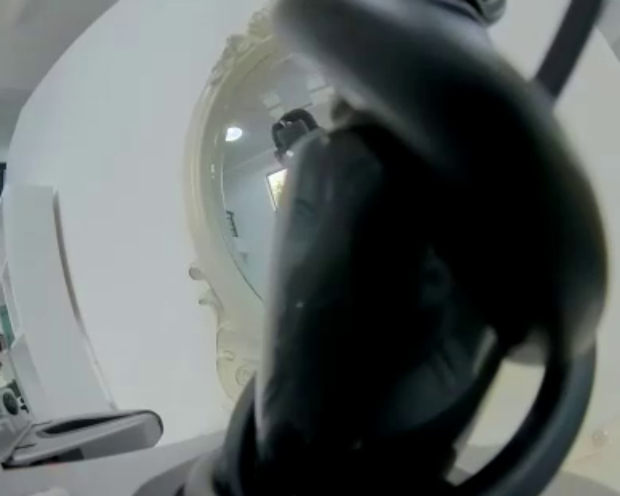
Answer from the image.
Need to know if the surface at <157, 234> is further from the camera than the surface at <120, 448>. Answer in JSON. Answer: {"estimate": true}
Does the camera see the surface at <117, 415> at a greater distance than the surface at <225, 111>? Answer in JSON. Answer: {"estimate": false}
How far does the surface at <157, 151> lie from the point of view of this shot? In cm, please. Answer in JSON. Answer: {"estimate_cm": 49.1}
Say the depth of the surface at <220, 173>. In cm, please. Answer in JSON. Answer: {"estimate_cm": 45.3}
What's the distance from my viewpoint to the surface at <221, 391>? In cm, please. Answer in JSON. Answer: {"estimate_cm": 44.2}
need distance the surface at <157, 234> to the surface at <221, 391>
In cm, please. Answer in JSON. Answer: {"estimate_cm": 37.5}
